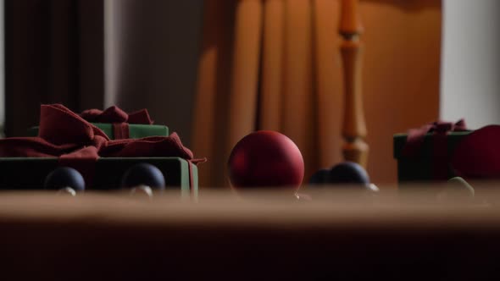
- Give your best guess for how wide the red christmas ball ornament near (265, 162) is. Give it in cm. Leave out the unit.
= 6.7
- How long does the wrapped present near (120, 124) measure from end to end? Give it in cm. Leave out the unit.
= 18.0
- What would a ruler say the gift box lid near (133, 129) is, lengthwise? Give it in cm. Leave out the unit.
= 18.5
- Where along the depth axis is the gift box lid near (133, 129), counting from the camera? Give it in cm. Leave out the unit.
= 118.9
- What is the Euclidean distance between the wrapped present near (120, 124) and the gift box lid near (133, 129)? Give it in cm. Leave out the unit.
= 2.0
